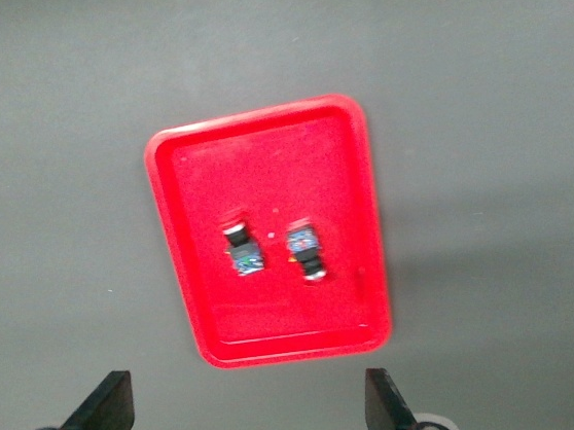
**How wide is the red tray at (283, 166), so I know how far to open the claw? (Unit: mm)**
Best guess: 268 mm.

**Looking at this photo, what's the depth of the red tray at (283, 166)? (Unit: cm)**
That's 49.9 cm.

